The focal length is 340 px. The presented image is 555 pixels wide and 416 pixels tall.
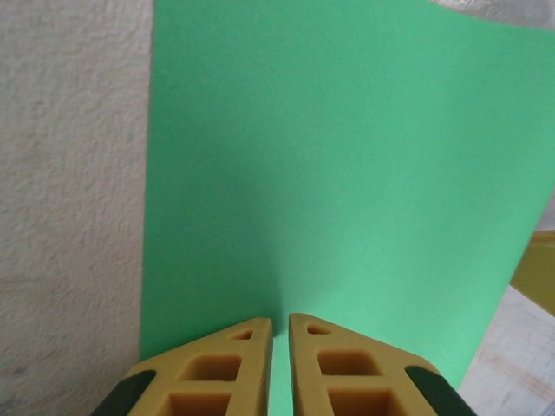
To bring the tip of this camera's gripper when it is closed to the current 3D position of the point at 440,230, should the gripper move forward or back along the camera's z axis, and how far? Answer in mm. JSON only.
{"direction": "forward", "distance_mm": 38}

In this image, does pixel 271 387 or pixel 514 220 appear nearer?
pixel 271 387

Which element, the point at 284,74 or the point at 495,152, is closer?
the point at 284,74

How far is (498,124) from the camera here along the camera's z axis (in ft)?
0.439

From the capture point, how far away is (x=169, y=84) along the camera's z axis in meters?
0.060

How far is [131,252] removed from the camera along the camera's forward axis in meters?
0.065

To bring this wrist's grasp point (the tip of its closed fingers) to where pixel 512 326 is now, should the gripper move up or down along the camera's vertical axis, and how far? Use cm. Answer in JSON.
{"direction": "down", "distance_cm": 5.5}

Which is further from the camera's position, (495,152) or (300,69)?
(495,152)

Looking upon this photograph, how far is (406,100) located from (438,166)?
33 mm

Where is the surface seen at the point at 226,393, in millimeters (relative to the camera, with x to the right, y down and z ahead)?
(-8, 33, 58)

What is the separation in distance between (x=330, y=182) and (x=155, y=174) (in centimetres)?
4.5

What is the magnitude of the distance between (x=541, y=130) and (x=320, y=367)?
0.547 ft

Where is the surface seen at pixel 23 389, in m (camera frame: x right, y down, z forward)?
(-0.046, 0.034, 0.061)

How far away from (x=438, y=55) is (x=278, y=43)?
5.6 cm

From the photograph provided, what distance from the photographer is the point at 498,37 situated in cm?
11.4

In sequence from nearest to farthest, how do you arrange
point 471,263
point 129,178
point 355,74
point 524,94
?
point 129,178, point 355,74, point 524,94, point 471,263

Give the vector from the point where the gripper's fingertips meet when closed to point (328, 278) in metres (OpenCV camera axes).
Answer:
(0.015, -0.013, 0.006)

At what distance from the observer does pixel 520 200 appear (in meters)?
0.177

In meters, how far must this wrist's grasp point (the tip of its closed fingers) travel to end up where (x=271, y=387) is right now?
0.022

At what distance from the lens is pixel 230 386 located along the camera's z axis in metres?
0.059

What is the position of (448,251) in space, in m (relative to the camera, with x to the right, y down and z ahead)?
(0.074, 0.019, 0.142)

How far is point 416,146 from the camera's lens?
105 mm

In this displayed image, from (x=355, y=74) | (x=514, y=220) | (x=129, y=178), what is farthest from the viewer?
(x=514, y=220)

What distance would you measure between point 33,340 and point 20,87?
0.043 meters

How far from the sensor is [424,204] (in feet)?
0.389

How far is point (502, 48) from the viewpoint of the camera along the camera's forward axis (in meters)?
0.118

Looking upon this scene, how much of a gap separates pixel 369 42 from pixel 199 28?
4.3 cm
